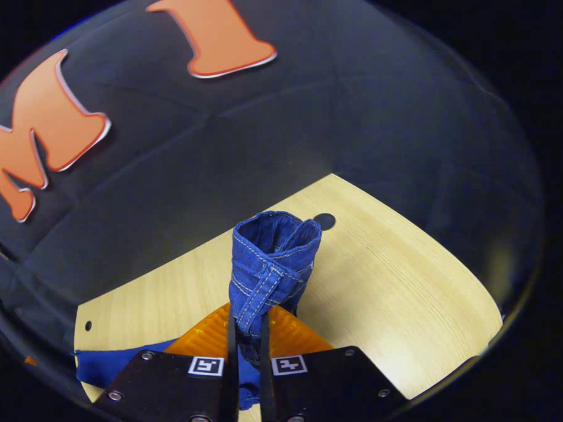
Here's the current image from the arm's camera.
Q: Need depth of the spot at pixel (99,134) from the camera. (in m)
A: It's roughly 0.197 m from the lens.
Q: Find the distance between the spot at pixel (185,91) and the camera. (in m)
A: Maybe 0.238 m.
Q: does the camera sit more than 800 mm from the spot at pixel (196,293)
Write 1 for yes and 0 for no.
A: 0
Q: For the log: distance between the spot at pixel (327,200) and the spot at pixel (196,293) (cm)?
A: Best guess: 41.3 cm.
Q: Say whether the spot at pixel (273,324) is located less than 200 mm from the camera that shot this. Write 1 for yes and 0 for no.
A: 1
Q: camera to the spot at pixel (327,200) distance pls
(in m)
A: 0.517 m.
